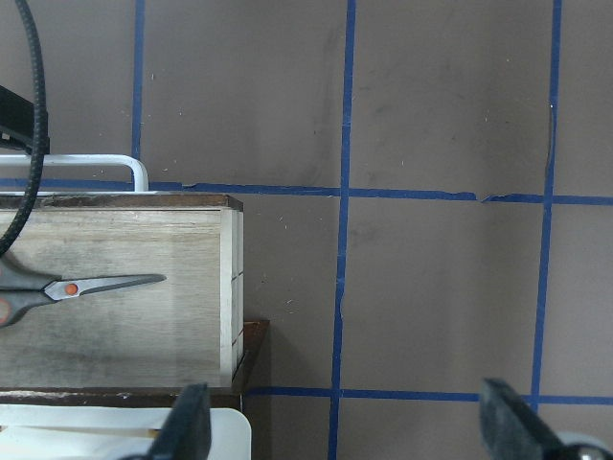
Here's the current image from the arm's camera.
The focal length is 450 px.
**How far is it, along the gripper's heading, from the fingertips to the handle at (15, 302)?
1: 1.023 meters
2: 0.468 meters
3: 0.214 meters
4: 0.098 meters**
3: 0.214 meters

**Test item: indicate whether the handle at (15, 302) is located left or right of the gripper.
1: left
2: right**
1: left

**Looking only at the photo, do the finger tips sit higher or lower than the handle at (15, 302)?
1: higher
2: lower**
2: lower

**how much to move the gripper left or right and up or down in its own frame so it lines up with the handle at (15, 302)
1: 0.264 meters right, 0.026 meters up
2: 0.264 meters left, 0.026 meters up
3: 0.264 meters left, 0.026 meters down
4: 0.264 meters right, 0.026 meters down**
3: 0.264 meters left, 0.026 meters down

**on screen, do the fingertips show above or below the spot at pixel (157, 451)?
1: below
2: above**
2: above

